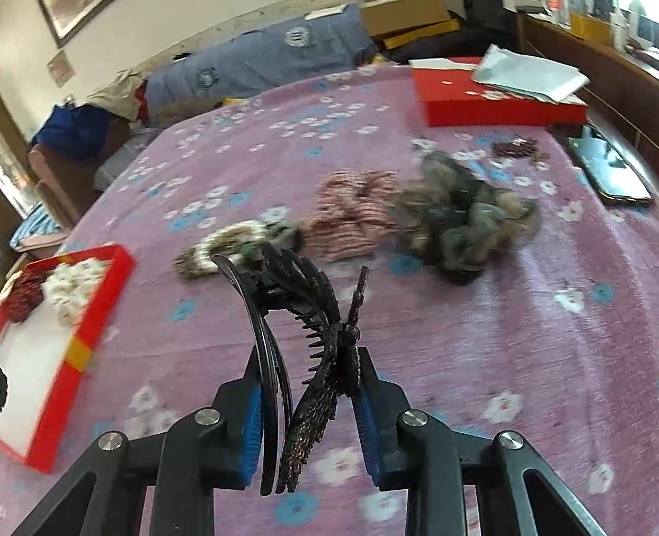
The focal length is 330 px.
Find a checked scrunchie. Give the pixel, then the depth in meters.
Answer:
(355, 217), 0.248 meters

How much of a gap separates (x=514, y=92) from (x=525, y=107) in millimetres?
28

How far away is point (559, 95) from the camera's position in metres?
0.297

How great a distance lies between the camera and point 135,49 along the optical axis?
158.9cm

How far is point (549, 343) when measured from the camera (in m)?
0.163

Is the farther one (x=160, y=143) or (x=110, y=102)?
(x=110, y=102)

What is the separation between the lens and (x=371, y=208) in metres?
0.237

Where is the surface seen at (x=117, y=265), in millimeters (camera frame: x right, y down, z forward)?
(-227, -3, 298)

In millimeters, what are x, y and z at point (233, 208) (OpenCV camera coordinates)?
(-105, -66, 345)

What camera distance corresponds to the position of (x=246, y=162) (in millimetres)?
418

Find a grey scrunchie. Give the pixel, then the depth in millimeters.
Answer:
(466, 223), 192 millimeters

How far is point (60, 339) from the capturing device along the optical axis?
0.862ft

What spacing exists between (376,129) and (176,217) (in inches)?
10.99

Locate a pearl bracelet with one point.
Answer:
(233, 236)

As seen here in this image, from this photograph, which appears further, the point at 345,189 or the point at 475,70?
the point at 475,70

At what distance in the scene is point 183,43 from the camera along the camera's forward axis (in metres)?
1.556

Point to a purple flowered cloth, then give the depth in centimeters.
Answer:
(551, 381), 14.9 centimeters

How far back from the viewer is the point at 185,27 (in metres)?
1.478

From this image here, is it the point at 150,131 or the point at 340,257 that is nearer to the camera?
the point at 340,257

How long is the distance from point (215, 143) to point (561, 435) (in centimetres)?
58.3

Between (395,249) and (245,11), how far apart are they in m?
1.925
